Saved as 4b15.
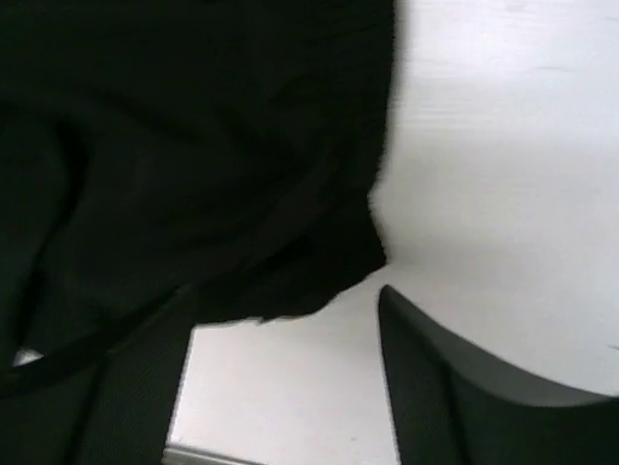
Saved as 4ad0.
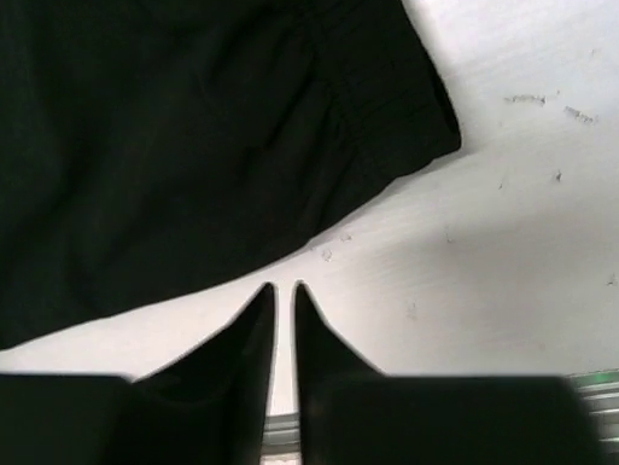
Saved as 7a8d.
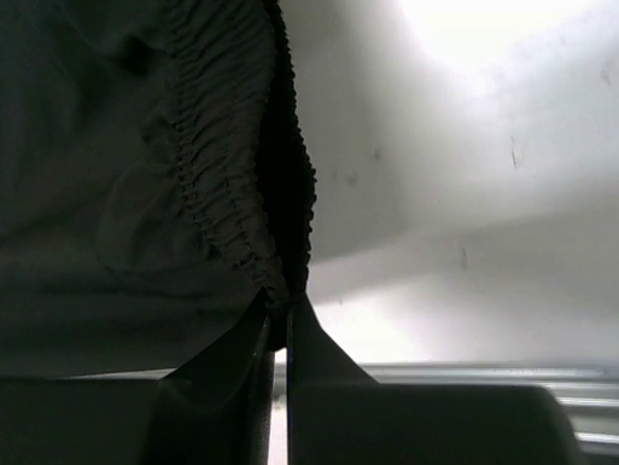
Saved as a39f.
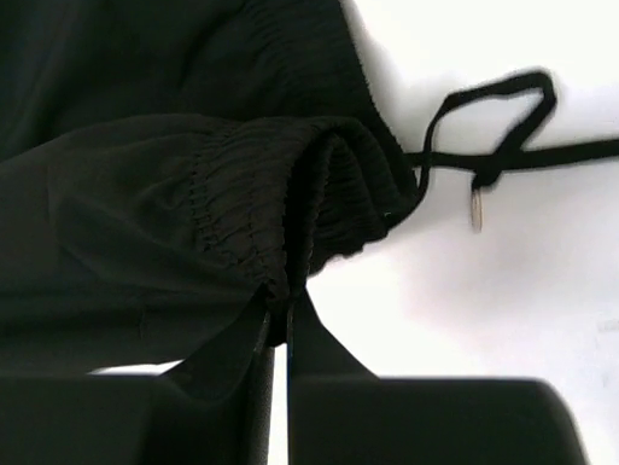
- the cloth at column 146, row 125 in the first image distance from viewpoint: 0.25 m.
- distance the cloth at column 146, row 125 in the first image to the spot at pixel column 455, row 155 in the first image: 0.16 m.
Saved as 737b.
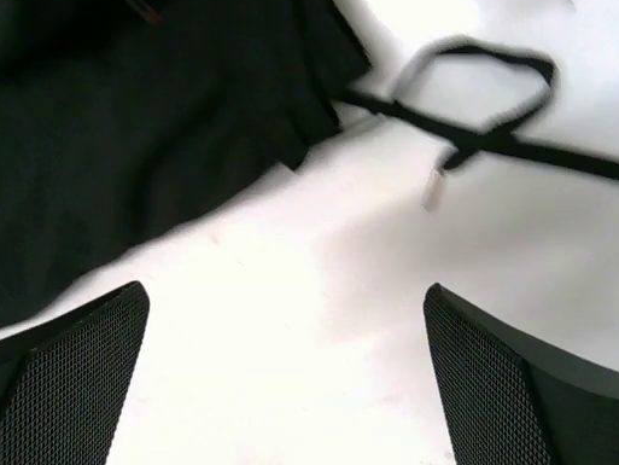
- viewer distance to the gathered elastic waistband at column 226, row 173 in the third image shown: 0.14 m.
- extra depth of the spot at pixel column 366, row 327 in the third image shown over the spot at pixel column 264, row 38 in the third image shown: 0.08 m.
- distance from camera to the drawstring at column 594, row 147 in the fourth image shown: 0.21 m.
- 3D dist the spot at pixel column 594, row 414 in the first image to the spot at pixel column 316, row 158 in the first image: 0.21 m.
